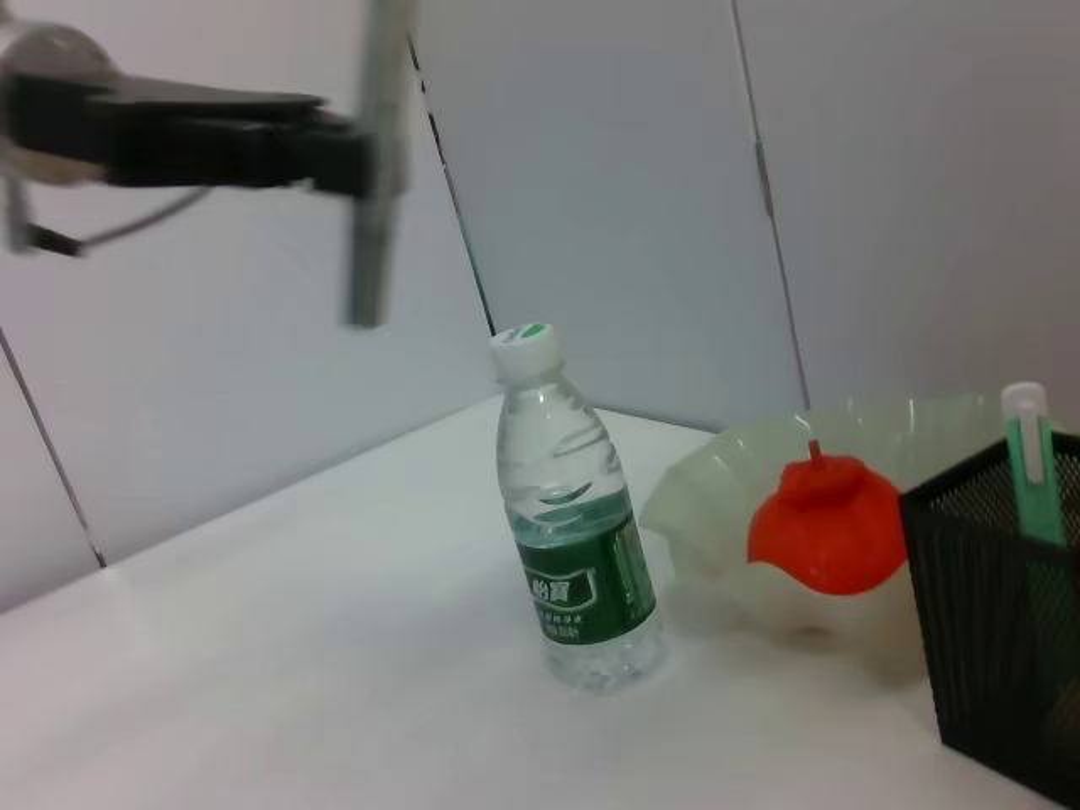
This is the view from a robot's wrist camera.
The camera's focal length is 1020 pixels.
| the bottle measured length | 183 mm |
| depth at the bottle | 468 mm |
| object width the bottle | 57 mm |
